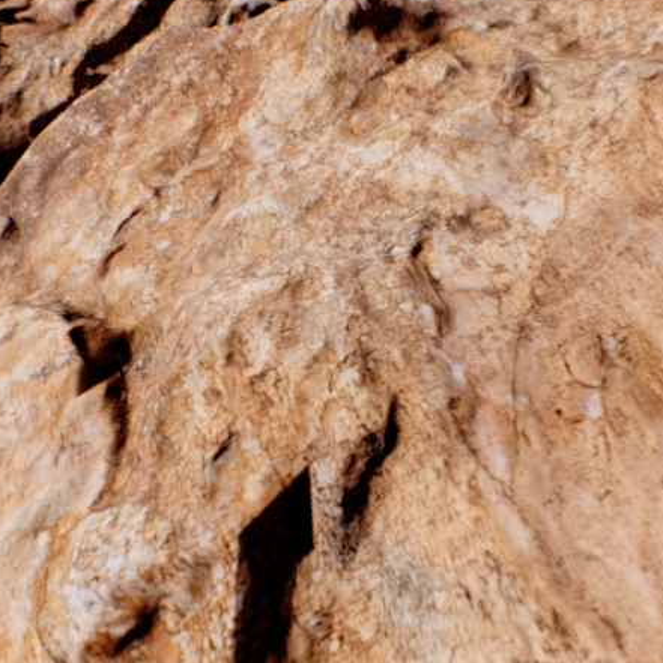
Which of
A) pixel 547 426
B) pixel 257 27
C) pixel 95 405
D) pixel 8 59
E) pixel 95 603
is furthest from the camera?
pixel 8 59

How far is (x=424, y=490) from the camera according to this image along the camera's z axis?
1113 centimetres

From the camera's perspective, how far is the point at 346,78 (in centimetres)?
2142

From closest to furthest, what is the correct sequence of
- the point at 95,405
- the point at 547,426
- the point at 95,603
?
the point at 547,426, the point at 95,603, the point at 95,405

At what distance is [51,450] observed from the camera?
634 inches

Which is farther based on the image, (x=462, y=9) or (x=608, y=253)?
(x=462, y=9)

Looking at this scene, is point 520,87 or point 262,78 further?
point 262,78

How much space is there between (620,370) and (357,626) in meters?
9.02

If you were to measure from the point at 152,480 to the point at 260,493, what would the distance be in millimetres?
3743

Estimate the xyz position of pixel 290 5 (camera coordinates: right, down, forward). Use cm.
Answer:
(-202, -1734, 2529)

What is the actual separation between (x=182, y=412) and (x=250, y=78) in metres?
18.1

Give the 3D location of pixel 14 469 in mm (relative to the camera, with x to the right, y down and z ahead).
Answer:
(-9623, 4217, 16240)

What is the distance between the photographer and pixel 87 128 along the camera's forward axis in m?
25.2

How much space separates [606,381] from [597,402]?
2.13ft

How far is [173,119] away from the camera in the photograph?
2425 centimetres

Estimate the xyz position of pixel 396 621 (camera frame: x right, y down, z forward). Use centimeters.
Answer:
(154, 656, 1106)

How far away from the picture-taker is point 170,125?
2413 centimetres

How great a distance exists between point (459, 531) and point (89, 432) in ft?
38.6

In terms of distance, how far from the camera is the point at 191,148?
23298mm

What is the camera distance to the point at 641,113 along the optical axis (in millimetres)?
13304

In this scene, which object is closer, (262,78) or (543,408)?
(543,408)

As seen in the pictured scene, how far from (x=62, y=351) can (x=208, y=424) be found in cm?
754

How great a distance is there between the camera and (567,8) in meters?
20.3
